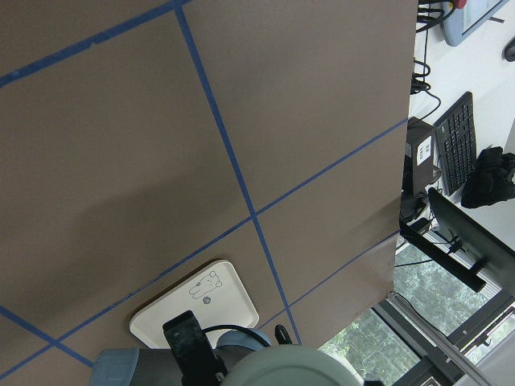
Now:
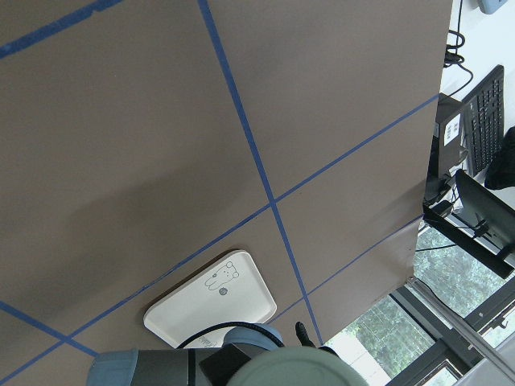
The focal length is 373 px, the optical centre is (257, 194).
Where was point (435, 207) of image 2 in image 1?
[413, 224]
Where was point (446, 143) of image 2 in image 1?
[419, 163]
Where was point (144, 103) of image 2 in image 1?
[135, 122]
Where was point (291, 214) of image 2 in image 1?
[271, 226]
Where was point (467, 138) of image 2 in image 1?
[441, 159]
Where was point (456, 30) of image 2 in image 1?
[423, 60]
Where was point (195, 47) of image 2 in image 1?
[182, 74]
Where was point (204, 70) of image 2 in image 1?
[189, 94]
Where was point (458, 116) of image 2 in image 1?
[429, 138]
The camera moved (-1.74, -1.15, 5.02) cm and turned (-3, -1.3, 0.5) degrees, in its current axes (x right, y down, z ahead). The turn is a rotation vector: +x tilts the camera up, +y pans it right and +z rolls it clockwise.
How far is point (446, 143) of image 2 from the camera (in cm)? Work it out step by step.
Match in image 1: (419, 163)
Lens distortion: small
Without the rotation = (419, 163) rotated by (3, 1.3, -0.5) degrees = (430, 141)
Disparity in x = 430 − 446 = -16 px
Pixels from centre = 430 − 257 = 173 px
Depth = (focal length × move right − pixels from centre × move ahead) / disparity = (373 × (-1.74) − 173 × 5.02) / (-16) = (-649.02 − 868.46) / (-16) = -1517.48 / (-16) = 94.8 cm
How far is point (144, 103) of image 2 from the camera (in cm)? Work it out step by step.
Match in image 1: (135, 122)
Lens distortion: small
Without the rotation = (135, 122) rotated by (3, 1.3, -0.5) degrees = (142, 103)
Disparity in x = 142 − 144 = -2 px, too small to triangulate
Depth ≈ 42.5 cm
